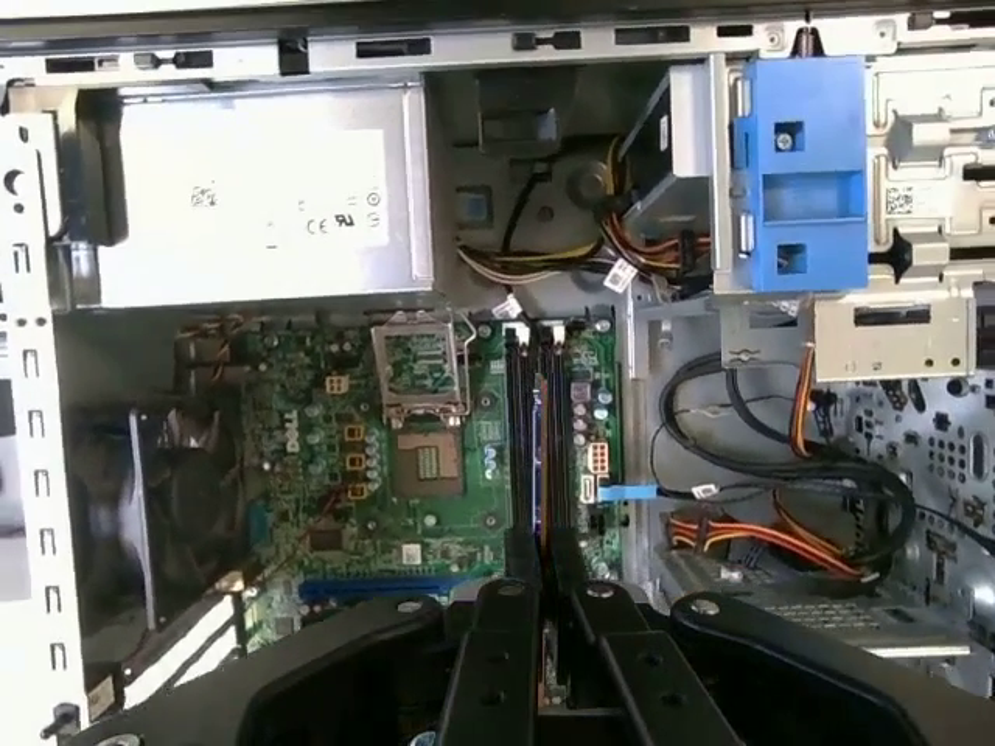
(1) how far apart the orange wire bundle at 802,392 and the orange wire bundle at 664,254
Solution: 0.107 m.
